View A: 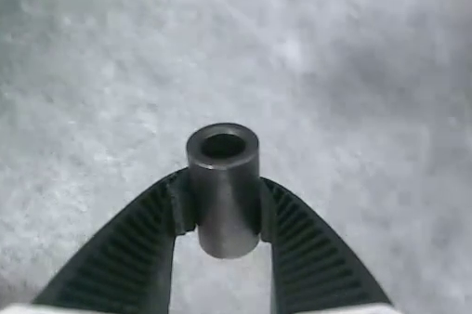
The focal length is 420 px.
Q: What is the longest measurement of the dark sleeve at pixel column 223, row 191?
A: 4.1 cm.
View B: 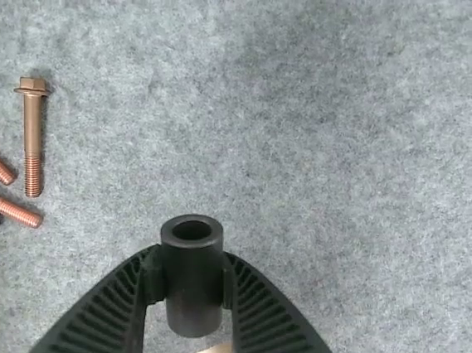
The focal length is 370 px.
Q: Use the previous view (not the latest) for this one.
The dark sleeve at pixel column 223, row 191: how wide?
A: 1.9 cm.
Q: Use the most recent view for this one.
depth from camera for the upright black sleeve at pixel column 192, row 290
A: 11.9 cm.
